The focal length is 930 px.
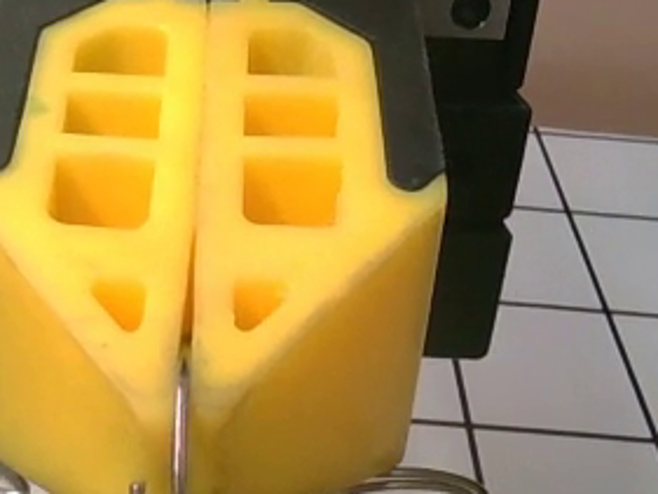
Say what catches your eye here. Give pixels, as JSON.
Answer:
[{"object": "grey keyring", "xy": [179, 415]}]

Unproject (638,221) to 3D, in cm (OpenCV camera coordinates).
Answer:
(20.7, -1.6, 67.3)

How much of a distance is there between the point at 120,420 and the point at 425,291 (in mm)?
34

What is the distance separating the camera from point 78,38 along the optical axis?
0.344 feet

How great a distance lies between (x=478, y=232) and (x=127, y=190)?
7.5 centimetres

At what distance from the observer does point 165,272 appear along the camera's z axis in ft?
0.268

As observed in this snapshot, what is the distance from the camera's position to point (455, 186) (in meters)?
0.150

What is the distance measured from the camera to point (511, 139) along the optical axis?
0.150 metres

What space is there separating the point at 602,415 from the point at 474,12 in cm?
41.7

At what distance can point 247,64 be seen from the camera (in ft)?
0.344

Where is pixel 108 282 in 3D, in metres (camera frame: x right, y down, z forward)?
(-0.020, 0.003, 0.081)

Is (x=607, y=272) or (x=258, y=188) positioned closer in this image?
(x=258, y=188)

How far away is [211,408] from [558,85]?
75.5 cm

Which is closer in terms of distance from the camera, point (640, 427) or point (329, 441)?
point (329, 441)

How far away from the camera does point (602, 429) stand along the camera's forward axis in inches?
20.30

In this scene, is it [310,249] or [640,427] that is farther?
[640,427]

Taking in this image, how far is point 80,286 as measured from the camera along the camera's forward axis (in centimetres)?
8.0

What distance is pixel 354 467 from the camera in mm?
93
